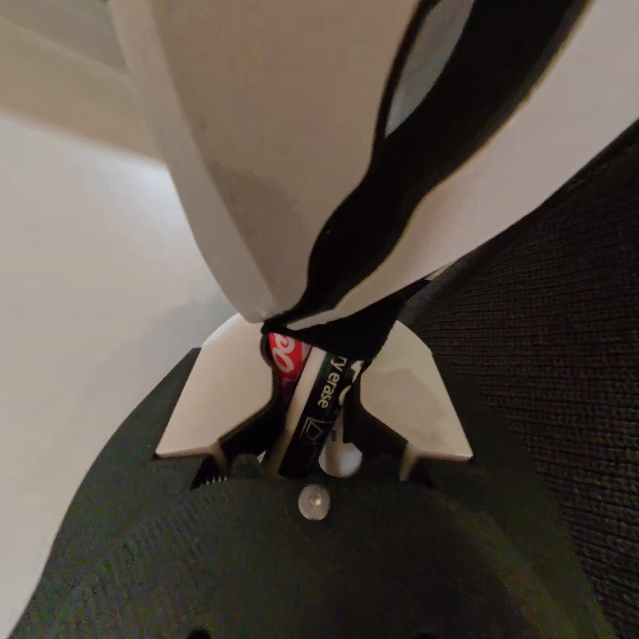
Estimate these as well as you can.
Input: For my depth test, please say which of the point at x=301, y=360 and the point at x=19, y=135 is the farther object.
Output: Comparing the point at x=19, y=135 and the point at x=301, y=360, the more distant object is the point at x=19, y=135.
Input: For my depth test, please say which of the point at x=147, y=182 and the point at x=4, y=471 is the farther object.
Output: Comparing the point at x=4, y=471 and the point at x=147, y=182, the more distant object is the point at x=147, y=182.
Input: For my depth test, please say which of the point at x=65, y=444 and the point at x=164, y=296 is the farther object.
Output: Comparing the point at x=164, y=296 and the point at x=65, y=444, the more distant object is the point at x=164, y=296.
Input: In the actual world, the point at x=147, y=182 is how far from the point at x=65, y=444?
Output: The estimated distance from the point at x=65, y=444 to the point at x=147, y=182 is 162 millimetres.
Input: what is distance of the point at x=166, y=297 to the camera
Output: The range from the camera to the point at x=166, y=297 is 167 millimetres.
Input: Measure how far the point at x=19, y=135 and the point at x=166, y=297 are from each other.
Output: The direct distance between the point at x=19, y=135 and the point at x=166, y=297 works out to 120 millimetres.
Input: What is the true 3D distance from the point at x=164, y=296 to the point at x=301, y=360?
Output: distance from the point at x=164, y=296 to the point at x=301, y=360 is roughly 122 millimetres
